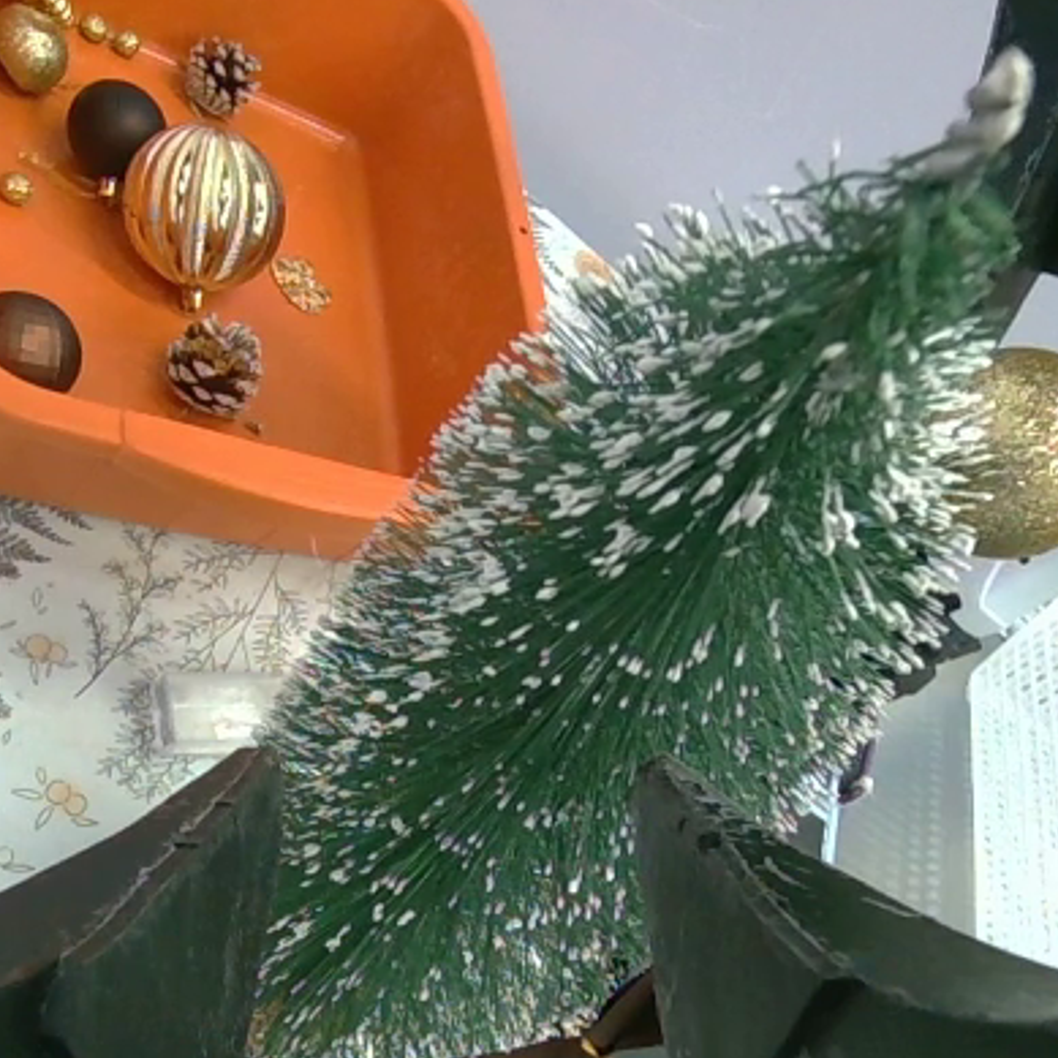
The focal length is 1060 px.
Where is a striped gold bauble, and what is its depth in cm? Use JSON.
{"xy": [205, 208], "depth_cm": 48.4}
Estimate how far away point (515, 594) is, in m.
0.143
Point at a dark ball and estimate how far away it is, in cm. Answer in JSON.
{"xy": [23, 333], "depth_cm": 42.1}
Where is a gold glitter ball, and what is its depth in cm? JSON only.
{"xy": [1045, 469], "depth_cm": 17.8}
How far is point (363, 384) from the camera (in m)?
0.580
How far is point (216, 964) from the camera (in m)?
0.113
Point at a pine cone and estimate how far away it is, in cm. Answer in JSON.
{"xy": [218, 357], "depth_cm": 48.0}
